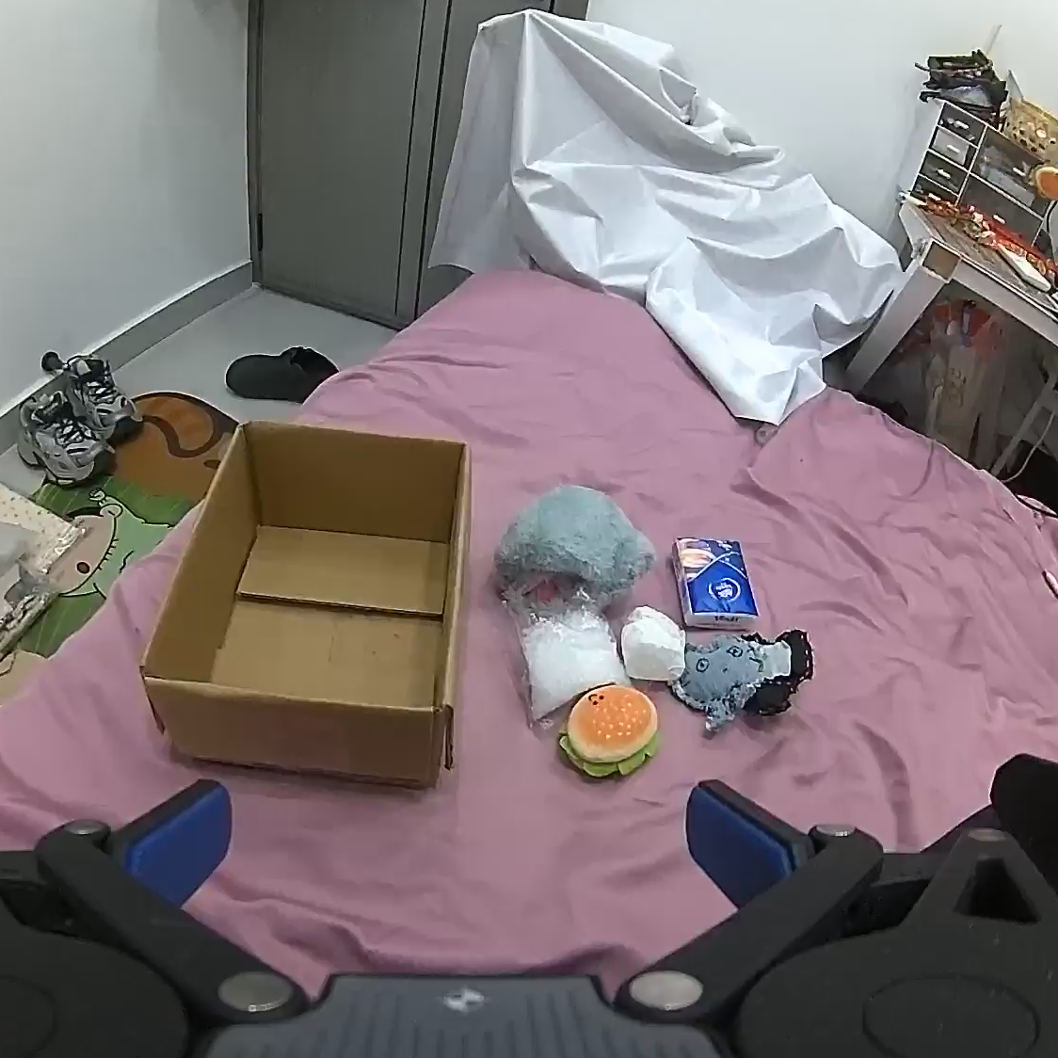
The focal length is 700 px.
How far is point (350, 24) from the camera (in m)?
1.031
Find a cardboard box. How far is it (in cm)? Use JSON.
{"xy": [304, 642], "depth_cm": 43.7}
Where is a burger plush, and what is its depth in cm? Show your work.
Pixel: (612, 723)
Opposite edges: (565, 731), (657, 731)
Apparent size = 657 − 565 = 92 px
Actual size ≈ 5.4 cm
Depth = focal length × actual size ÷ apparent size = 700 × 5.4 ÷ 92 = 41.1 cm
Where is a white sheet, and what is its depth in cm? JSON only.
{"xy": [597, 170], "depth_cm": 76.2}
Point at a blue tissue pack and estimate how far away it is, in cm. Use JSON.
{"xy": [716, 596], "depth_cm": 46.0}
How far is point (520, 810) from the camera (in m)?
0.384
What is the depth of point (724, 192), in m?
0.796
